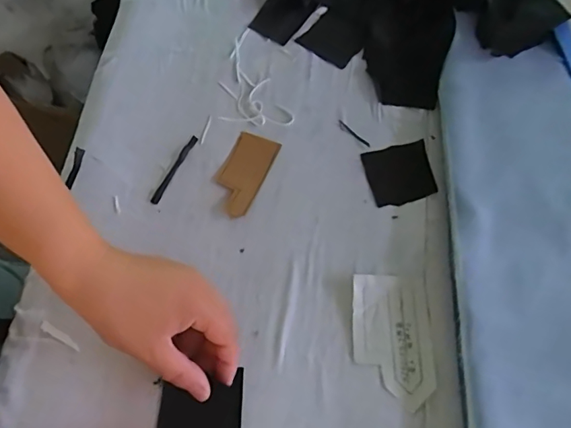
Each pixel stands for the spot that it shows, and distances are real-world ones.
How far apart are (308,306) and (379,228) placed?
9.1 centimetres

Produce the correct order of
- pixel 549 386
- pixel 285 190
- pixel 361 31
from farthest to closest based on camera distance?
1. pixel 361 31
2. pixel 285 190
3. pixel 549 386

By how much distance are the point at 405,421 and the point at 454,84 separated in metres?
0.30

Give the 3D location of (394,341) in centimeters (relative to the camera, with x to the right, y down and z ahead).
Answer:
(8.2, 9.7, 36.9)

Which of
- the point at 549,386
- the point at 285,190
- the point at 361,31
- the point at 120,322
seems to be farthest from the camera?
the point at 361,31

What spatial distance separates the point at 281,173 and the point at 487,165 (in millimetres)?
177

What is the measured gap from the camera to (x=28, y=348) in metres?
0.36

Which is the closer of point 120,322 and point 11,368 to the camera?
point 120,322

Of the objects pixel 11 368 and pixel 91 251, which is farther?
pixel 11 368

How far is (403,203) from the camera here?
1.366 ft

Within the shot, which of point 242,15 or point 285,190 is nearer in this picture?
point 285,190

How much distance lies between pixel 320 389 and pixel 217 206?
17.2cm

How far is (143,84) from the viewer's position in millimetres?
473

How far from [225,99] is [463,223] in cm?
24.3

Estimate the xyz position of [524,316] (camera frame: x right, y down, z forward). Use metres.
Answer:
(0.176, 0.076, 0.365)

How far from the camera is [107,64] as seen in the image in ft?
1.58

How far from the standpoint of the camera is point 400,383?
1.169 ft

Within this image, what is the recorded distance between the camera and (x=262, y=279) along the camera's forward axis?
1.268ft

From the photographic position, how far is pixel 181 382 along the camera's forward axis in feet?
1.03

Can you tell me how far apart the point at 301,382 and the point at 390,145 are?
8.80 inches

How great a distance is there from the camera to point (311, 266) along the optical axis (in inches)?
15.38

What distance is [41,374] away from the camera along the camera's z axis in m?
0.35

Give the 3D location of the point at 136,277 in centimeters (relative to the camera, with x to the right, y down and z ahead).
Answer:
(-9.7, 4.1, 30.3)
